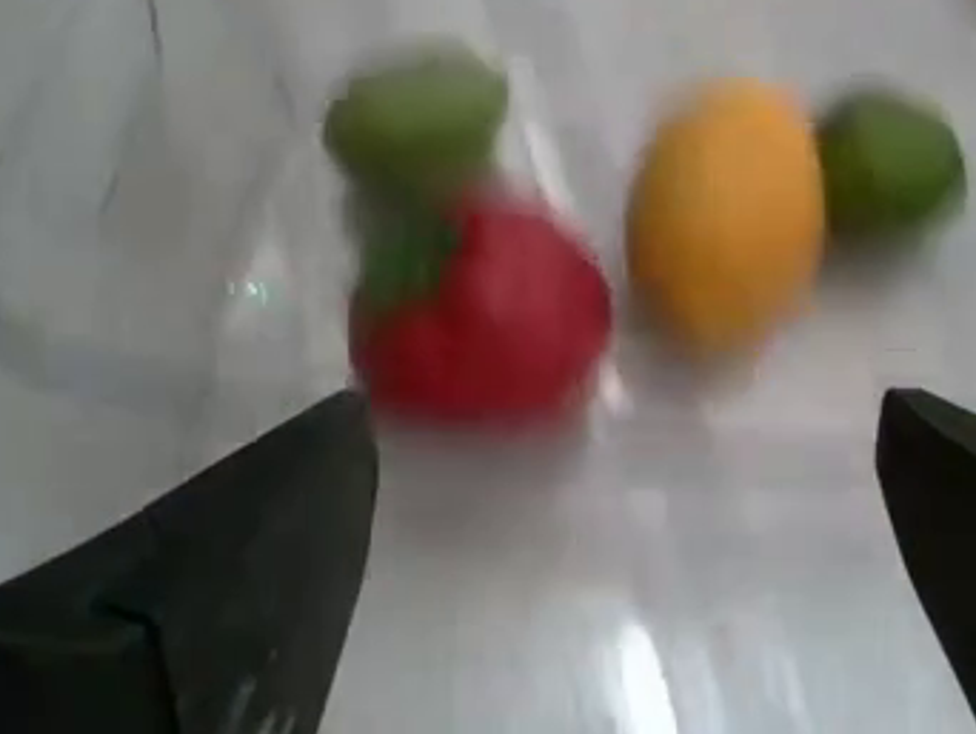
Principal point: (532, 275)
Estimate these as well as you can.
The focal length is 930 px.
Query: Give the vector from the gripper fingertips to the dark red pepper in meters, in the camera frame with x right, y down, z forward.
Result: -0.025, -0.013, 0.113
